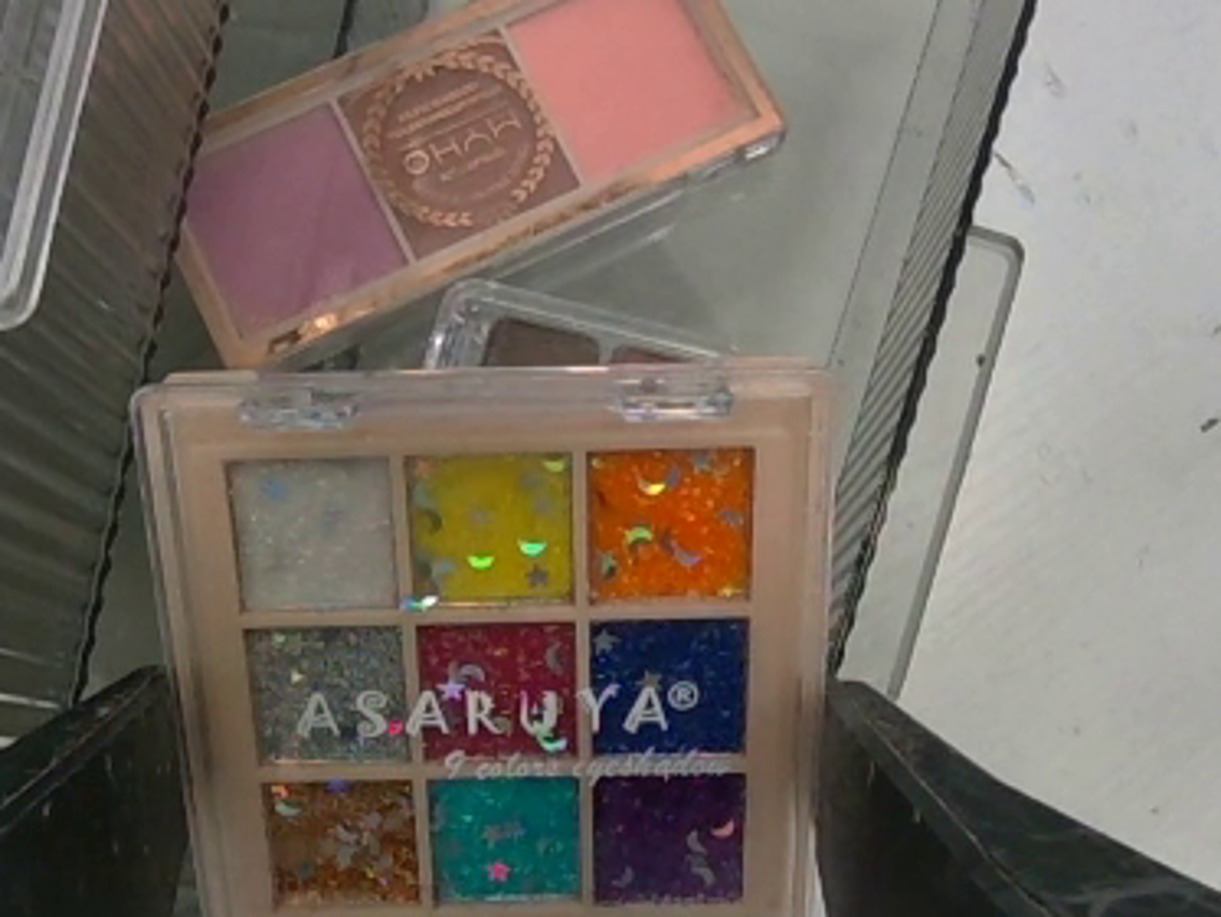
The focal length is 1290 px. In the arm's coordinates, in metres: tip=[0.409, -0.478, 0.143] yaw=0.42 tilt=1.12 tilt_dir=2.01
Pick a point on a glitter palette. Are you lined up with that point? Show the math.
Glitter palette: pixel (486, 695)
Going straight down, the gripper lands at: (502, 707)
Gap right in the picture ~ 0.000 m
Gap up in the picture ~ -0.001 m
Picture right, in the arm's axes = (cos(yaw), sin(yaw)) = (cos(0.42), sin(0.42)) = (0.913, 0.408)
Picture up, in the arm's axes = (-sin(yaw), cos(yaw)) = (-0.408, 0.913)
Move = gap right * picture right + gap up * picture up = 0.000 * (0.913, 0.408) + (-0.001) * (-0.408, 0.913) = (0.000, -0.001) m
New position = tip + move = (0.409, -0.478) + (0.000, -0.001) = (0.409, -0.479) m
Length of the move = sqrt(0.000**2 + (-0.001)**2) = 0.001 m
Lined up (within 0.02 m)? 0.001 < 0.02, so yes
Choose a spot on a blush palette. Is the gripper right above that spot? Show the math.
Blush palette: pixel (479, 135)
Going straight down, the gripper lands at: (502, 707)
Gap right in the picture ~ -0.009 m
Gap up in the picture ~ 0.105 m
Picture right, in the arm's axes = (cos(yaw), sin(yaw)) = (cos(0.42), sin(0.42)) = (0.913, 0.408)
Picture up, in the arm's axes = (-sin(yaw), cos(yaw)) = (-0.408, 0.913)
Move = gap right * picture right + gap up * picture up = -0.009 * (0.913, 0.408) + 0.105 * (-0.408, 0.913) = (-0.051, 0.092) m
New position = tip + move = (0.409, -0.478) + (-0.051, 0.092) = (0.358, -0.386) m
Length of the move = sqrt((-0.051)**2 + 0.092**2) = 0.105 m
Lined up (within 0.02 m)? 0.105 >= 0.02, so no
